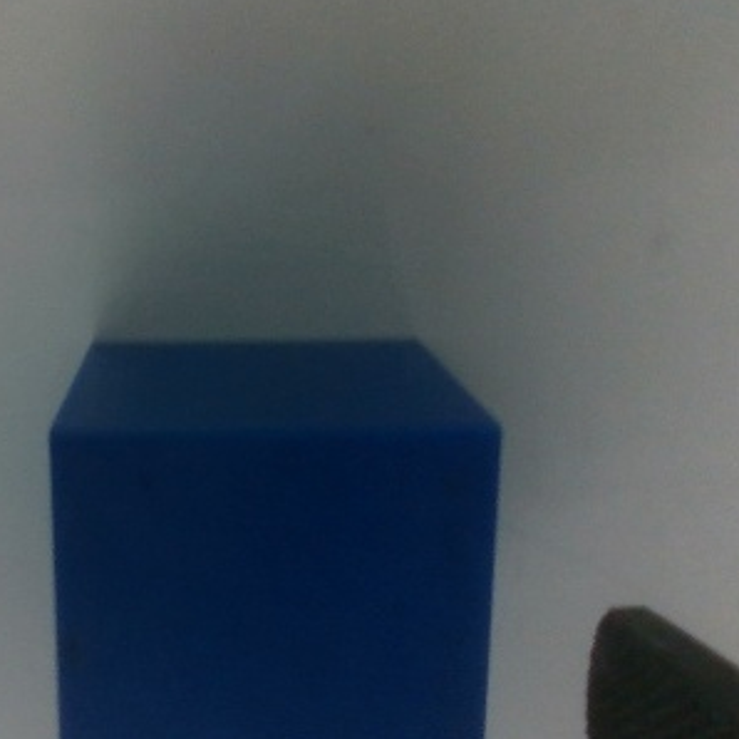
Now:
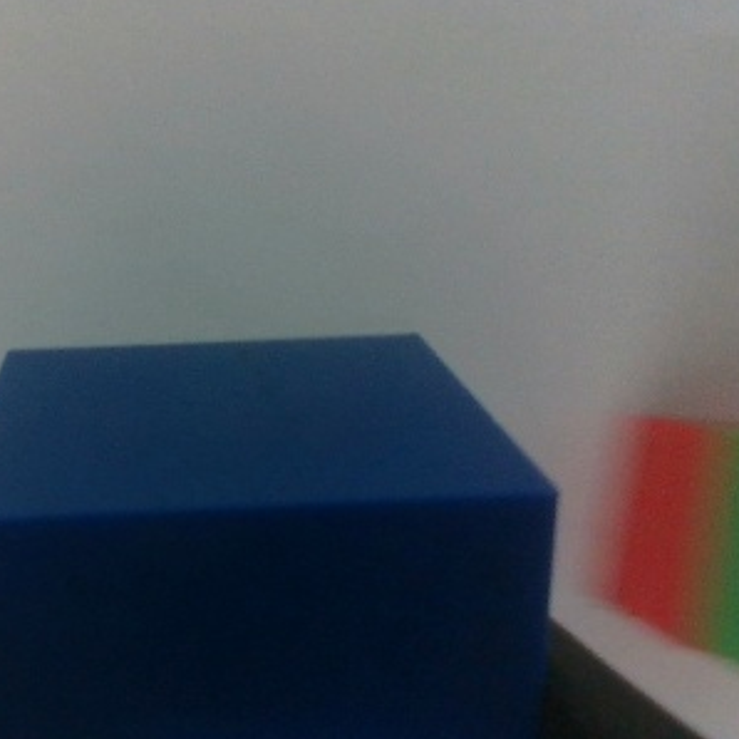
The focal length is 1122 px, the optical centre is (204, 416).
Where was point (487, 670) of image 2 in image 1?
on the gripper
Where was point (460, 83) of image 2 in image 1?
out of view
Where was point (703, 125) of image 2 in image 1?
out of view
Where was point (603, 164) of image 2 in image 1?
out of view
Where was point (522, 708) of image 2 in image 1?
on the gripper
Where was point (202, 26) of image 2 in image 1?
out of view
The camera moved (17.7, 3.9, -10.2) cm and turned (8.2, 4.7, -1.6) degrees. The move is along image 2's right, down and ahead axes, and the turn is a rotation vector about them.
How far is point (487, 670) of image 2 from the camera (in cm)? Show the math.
Match in image 1: it moves with the camera, so can't triangulate
Depth by eye ≈ 10.4 cm
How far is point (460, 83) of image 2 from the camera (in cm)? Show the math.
Match in image 1: out of view, so can't triangulate
Depth by eye ≈ 27.9 cm
